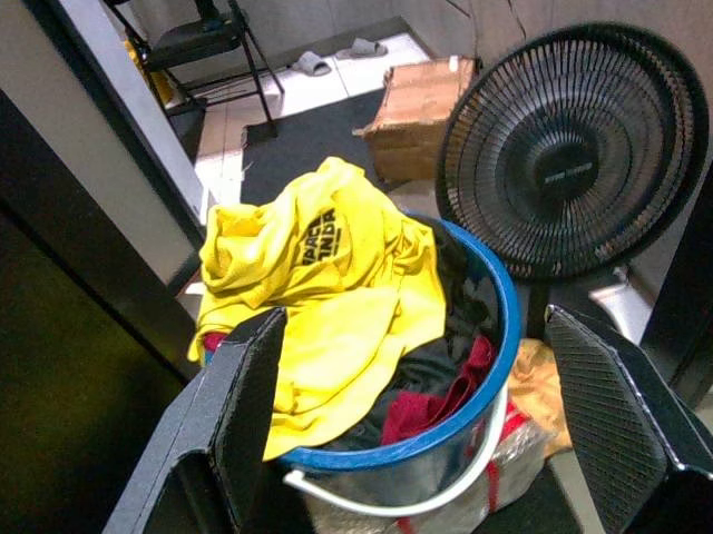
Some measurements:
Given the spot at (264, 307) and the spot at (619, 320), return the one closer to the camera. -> the spot at (264, 307)
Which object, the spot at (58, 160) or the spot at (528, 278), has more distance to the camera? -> the spot at (528, 278)
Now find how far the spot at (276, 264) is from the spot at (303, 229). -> approximately 2.3 in
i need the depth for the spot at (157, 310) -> approximately 20.6 in
